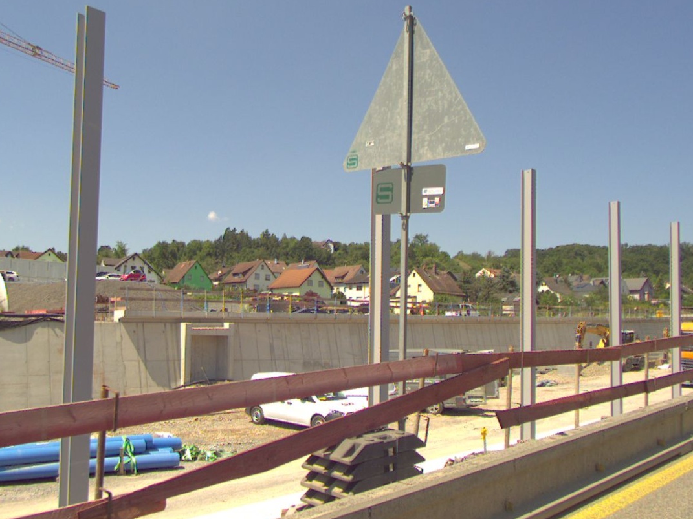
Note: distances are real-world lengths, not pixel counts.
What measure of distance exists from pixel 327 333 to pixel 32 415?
66.3ft

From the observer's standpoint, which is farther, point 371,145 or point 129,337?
point 129,337

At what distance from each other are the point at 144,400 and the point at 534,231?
21.9m

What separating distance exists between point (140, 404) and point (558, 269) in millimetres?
21355

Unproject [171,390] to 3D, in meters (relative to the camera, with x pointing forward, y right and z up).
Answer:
(30.95, -8.71, -6.30)

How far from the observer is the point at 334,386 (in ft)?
73.6

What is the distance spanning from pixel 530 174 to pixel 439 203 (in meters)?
10.0

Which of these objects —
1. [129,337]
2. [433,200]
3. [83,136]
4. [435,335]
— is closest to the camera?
[433,200]

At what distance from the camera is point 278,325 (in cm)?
3792

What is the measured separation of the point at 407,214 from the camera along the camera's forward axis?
4.82m

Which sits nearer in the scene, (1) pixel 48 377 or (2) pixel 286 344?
(1) pixel 48 377

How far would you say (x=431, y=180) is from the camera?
4752mm

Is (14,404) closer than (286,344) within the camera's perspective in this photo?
Yes

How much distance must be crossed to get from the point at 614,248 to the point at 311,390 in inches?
393

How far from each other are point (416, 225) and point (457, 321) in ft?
163

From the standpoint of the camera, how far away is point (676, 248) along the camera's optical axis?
71.4 ft

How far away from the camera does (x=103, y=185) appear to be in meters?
6.20

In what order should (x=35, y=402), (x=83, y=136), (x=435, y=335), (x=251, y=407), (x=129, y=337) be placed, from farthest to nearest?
1. (x=435, y=335)
2. (x=129, y=337)
3. (x=35, y=402)
4. (x=251, y=407)
5. (x=83, y=136)

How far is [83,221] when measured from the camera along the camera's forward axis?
613 centimetres

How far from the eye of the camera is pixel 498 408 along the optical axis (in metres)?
28.3

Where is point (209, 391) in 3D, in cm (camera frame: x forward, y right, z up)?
(3183, -693, -650)

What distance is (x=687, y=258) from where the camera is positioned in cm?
2190

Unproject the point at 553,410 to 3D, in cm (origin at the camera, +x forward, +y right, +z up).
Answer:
(2805, 836, -606)
